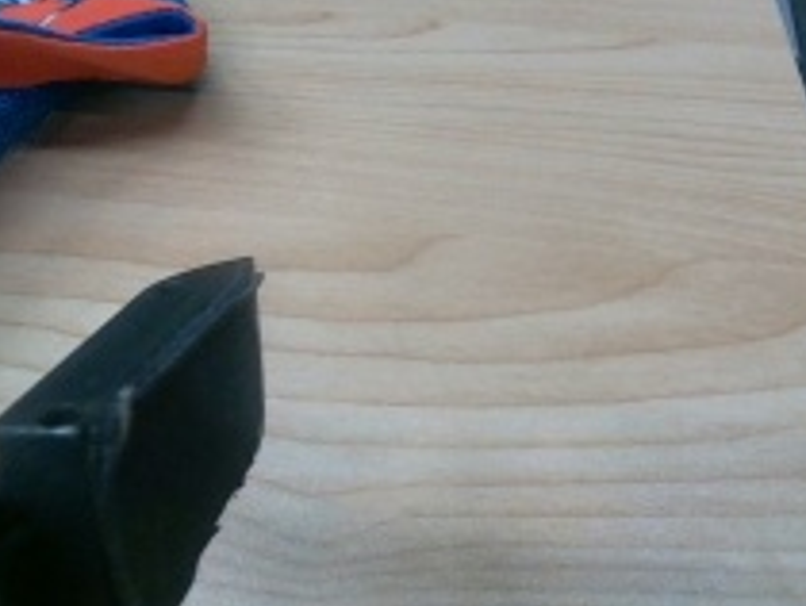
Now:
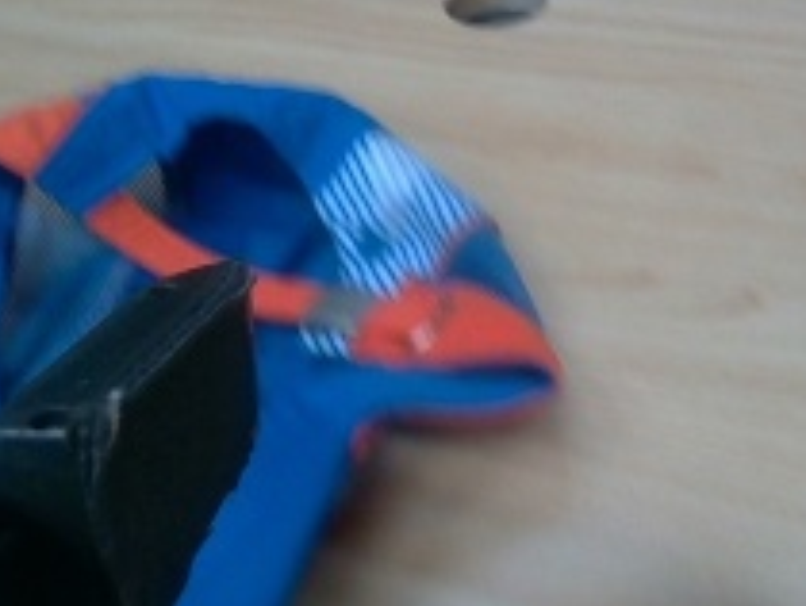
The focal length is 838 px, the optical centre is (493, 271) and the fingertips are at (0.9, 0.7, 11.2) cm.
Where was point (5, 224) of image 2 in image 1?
out of view
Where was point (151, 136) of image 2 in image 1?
out of view
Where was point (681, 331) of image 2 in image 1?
[360, 49]
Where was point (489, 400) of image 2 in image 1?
[117, 45]
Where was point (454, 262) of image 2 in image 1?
out of view
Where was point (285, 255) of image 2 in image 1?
out of view
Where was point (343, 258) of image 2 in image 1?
out of view
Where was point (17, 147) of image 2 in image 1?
out of view
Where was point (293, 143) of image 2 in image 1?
out of view
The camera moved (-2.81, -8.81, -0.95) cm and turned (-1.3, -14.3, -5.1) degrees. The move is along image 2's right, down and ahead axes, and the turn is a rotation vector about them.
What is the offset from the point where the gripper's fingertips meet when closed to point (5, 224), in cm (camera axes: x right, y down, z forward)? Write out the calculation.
Same point in image 1: out of view, so can't triangulate
Depth by eye ≈ 26.0 cm
Right of the camera ≈ -15.3 cm
Down from the camera ≈ -1.5 cm
From the fingertips = (right, down, depth) - fingertips = (-15.3, -1.5, 26.0) - (0.9, 0.7, 11.2) = (-16.2, -2.2, 14.8) cm
Between the fingers? no
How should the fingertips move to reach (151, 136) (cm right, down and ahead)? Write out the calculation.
Same point in image 1: out of view, so can't triangulate
Depth by eye ≈ 26.5 cm
Right of the camera = (x - centre x) × depth / focal length = (151 - 493) × 26.5 / 838 = -10.8 cm
Down from the camera = (y - centre y) × depth / focal length = (136 - 271) × 26.5 / 838 = -4.3 cm
From the fingertips = (right, down, depth) - fingertips = (-10.8, -4.3, 26.5) - (0.9, 0.7, 11.2) = (-11.7, -5.0, 15.3) cm
Between the fingers? no
